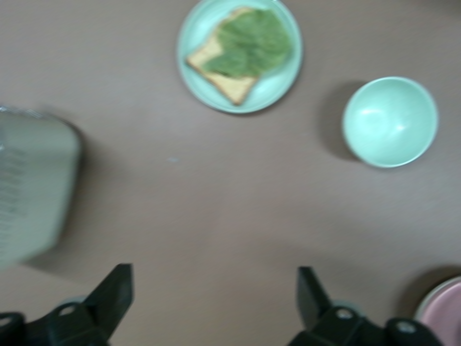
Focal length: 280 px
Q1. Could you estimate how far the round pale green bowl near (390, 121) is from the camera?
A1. About 45.7 centimetres.

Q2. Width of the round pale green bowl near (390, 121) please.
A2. I'd say 14.1 centimetres.

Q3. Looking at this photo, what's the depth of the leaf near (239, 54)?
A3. Looks like 43.9 centimetres.

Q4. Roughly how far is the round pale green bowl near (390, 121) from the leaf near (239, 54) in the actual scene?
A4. I get 26.9 centimetres.

